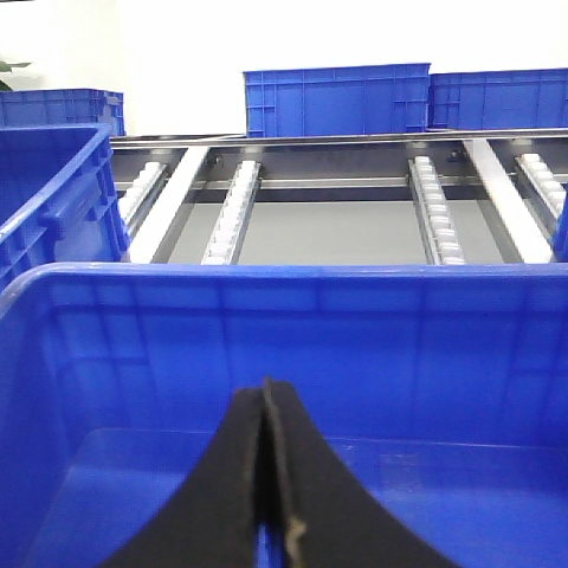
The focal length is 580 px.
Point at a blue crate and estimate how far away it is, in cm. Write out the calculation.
Position in the image: (375, 99)
Opposite edges: (246, 105), (426, 97)
Size in pixels = √((426 - 246)² + (105 - 97)²) = 180 px
Physical size ≈ 41.4 cm
Distance from the camera = focal length × physical size / size in pixels = 580 × 41.4 / 180 = 133.4 cm
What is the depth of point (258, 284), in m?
0.401
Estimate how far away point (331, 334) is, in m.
0.416
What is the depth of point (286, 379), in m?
0.444
